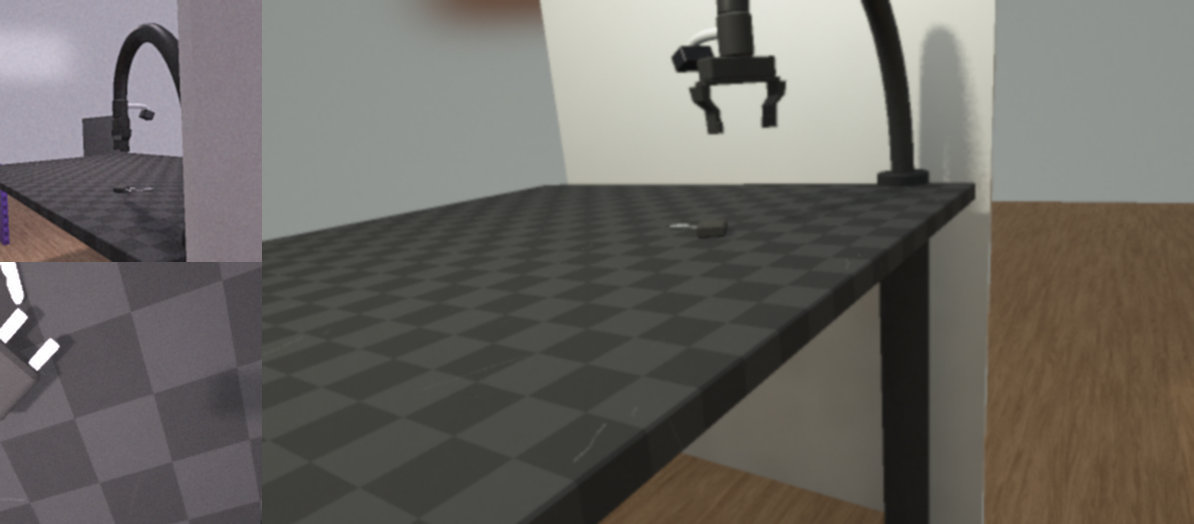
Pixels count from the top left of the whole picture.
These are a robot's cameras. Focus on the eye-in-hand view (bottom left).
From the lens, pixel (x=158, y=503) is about 25 cm away.
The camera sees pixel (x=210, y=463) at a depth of 25 cm.
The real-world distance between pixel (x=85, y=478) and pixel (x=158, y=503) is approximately 5 cm.
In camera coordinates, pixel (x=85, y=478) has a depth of 24 cm.
